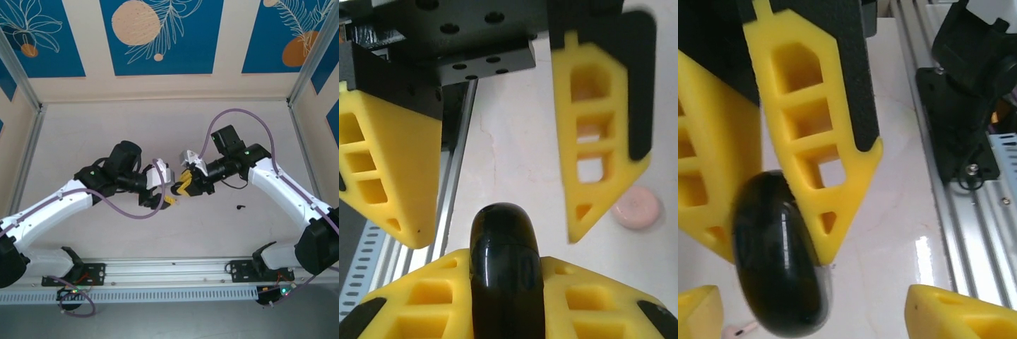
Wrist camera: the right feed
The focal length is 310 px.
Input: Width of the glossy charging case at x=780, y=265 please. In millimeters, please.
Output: 21 mm
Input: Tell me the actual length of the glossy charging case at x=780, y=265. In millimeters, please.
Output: 44 mm
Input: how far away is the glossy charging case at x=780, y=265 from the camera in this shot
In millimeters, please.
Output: 75 mm
